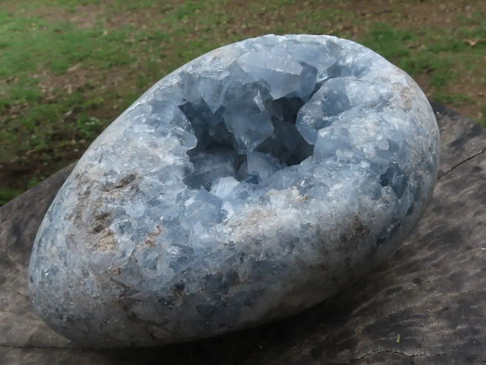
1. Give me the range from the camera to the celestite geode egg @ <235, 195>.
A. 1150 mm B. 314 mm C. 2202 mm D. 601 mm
B. 314 mm
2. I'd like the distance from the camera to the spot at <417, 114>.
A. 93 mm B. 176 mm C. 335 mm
C. 335 mm
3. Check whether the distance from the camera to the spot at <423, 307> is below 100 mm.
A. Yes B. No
B. No
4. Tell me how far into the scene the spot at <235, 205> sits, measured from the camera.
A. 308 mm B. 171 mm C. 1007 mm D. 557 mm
A. 308 mm
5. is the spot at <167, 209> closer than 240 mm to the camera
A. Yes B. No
B. No
